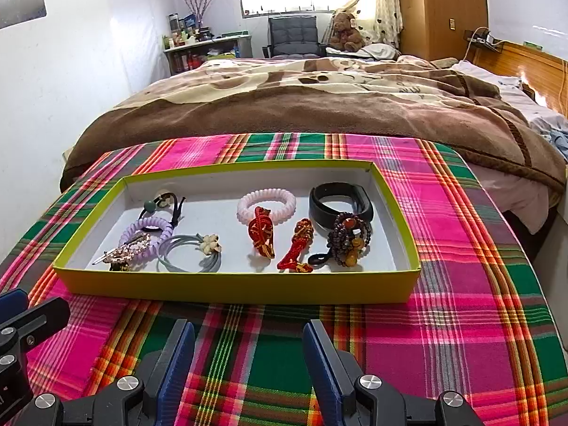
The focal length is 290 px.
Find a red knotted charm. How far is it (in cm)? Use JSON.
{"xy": [260, 226], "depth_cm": 21.7}
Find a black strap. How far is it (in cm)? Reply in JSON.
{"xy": [322, 214], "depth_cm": 23.3}
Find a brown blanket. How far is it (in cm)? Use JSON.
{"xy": [406, 97], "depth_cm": 75.2}
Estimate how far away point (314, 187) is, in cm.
26.5
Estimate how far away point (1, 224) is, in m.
1.033
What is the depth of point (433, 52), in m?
1.353
